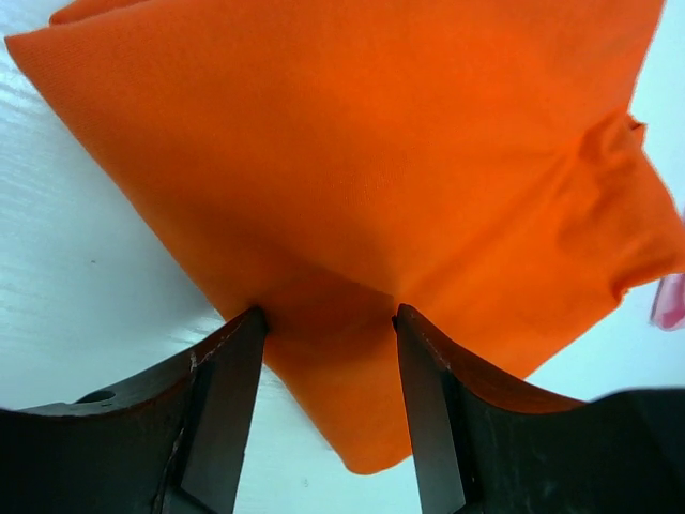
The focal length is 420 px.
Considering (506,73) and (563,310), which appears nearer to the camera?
(506,73)

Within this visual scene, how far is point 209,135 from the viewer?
0.119m

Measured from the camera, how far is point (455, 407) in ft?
0.238

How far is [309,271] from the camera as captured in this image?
0.481 ft

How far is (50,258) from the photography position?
0.126 m

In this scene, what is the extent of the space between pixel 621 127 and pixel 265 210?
0.581 ft

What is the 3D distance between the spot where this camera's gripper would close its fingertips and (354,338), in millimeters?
18

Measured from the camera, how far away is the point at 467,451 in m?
0.065

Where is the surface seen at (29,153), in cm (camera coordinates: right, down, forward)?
(-8.8, -3.0, 11.7)

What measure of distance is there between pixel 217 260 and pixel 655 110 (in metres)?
0.260

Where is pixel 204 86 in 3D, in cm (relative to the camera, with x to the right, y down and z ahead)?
(-3.8, -4.7, 11.4)

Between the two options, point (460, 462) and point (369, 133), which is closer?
point (460, 462)

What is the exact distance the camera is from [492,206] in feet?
0.584

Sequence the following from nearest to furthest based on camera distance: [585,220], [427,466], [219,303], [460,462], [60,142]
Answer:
[460,462]
[427,466]
[60,142]
[219,303]
[585,220]

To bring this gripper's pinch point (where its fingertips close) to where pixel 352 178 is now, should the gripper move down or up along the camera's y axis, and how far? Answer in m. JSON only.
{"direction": "up", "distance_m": 0.046}

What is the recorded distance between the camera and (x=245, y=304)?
0.146m

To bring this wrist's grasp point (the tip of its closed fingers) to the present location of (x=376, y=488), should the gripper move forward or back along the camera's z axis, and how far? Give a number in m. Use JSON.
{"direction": "forward", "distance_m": 0.075}

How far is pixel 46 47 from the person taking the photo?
0.326 ft

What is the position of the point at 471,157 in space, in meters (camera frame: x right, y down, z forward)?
(0.049, -0.039, 0.162)

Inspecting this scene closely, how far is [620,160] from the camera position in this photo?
0.201 meters

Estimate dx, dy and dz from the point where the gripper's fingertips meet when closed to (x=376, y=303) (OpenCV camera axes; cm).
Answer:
(1.7, -0.3, 1.1)

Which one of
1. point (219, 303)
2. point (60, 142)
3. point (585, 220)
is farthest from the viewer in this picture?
point (585, 220)

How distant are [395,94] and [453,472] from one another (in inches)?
4.45

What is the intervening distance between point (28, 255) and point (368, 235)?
0.105 meters

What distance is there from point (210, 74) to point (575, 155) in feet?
0.547

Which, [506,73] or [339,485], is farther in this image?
[339,485]

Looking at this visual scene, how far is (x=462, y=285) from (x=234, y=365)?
0.364ft
